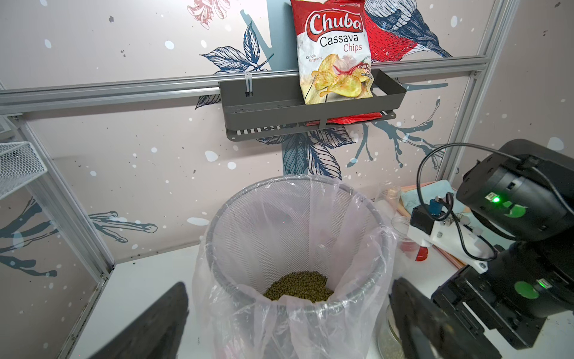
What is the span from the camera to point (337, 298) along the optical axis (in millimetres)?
183

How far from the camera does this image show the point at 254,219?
0.366 m

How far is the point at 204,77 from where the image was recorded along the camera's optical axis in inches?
17.27

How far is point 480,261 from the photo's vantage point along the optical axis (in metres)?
0.227

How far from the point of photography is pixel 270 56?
0.497m

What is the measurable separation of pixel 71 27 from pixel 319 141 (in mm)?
592

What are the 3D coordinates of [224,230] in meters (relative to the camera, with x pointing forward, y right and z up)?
(0.298, -0.090, -0.076)

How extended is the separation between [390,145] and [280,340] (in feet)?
2.297

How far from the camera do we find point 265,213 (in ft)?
1.244

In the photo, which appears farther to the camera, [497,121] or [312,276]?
[497,121]

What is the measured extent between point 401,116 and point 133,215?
0.866m

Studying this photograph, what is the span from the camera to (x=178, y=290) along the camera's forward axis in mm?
90

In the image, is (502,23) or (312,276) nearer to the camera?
(312,276)

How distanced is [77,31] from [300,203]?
0.521 m

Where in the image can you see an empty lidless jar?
(400, 230)

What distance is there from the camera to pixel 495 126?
25.38 inches

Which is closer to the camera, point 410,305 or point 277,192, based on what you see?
point 410,305

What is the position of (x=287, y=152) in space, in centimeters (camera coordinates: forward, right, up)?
(62.0, 0.5, 6.6)

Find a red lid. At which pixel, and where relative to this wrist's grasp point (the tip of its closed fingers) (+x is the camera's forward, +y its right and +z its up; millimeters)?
(421, 253), offset (438, 360, -142)
